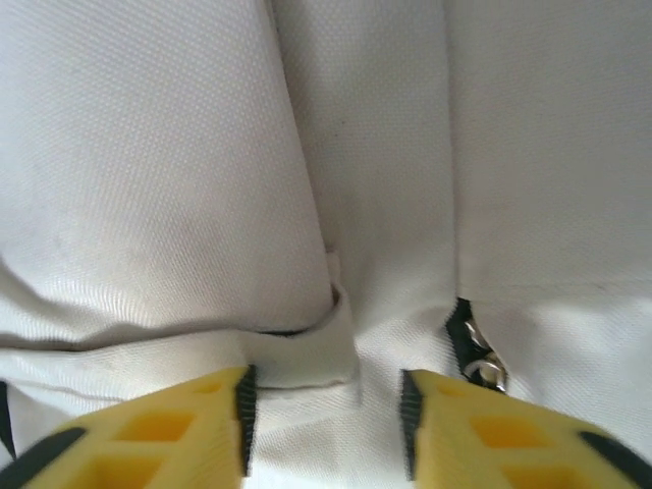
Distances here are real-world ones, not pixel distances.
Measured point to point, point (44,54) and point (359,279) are 79 mm apart.
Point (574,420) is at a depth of 66 mm.
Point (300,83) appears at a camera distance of 80 mm.
